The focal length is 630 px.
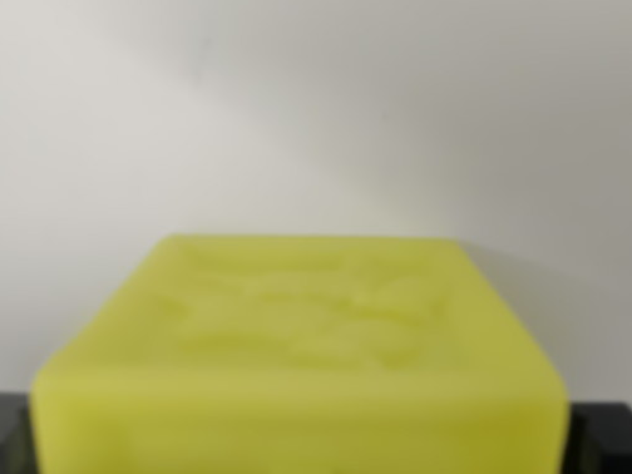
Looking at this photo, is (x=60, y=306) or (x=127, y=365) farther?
(x=60, y=306)

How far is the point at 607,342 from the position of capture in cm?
11.9

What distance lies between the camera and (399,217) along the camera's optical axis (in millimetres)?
113

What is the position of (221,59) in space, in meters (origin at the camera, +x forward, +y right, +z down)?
(0.106, -0.016, -0.029)

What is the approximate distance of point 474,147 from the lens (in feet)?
0.36

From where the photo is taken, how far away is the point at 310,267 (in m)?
0.10

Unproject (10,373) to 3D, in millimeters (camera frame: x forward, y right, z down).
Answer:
(121, -58, 26)

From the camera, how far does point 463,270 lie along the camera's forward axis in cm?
10.1

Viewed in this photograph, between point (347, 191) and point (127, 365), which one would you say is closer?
point (127, 365)

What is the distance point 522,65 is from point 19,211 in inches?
3.54

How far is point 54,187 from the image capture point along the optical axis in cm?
11.2

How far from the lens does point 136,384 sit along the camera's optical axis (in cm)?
6.8

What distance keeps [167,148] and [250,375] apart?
54mm

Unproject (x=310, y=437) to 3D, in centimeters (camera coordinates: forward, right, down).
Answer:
(6.9, -0.1, 2.2)

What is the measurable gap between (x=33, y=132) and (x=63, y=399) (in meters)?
0.06

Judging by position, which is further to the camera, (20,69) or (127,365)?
(20,69)

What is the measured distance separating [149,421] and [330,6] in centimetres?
7.0

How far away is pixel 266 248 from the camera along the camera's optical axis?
0.11 m

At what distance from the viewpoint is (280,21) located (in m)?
0.10
